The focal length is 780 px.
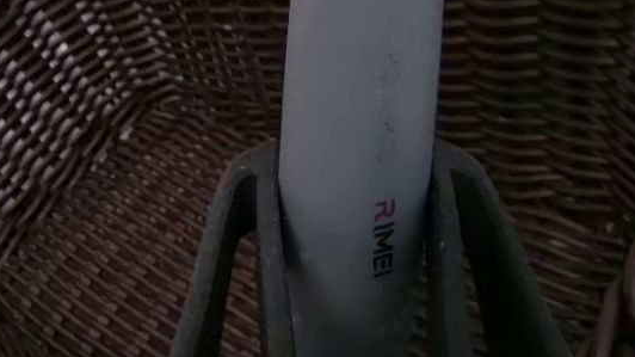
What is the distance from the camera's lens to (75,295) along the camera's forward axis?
11.69 inches

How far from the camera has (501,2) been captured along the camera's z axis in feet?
0.714

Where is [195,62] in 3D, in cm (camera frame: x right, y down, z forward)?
(-5.4, -5.0, 33.8)

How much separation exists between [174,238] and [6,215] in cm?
7.8

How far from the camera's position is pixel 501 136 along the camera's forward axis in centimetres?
24.9

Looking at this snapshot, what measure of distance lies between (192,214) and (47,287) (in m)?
0.065

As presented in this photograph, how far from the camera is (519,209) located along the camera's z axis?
25.9 centimetres

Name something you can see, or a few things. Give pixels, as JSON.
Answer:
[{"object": "peeler", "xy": [359, 124]}]

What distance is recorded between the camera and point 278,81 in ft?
1.005

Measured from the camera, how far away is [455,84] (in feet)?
0.819

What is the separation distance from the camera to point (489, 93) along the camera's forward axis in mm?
242

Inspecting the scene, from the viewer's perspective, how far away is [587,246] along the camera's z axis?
241mm

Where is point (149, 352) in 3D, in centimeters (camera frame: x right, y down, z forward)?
(-5.9, 6.1, 26.7)

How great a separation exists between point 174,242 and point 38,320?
0.197ft
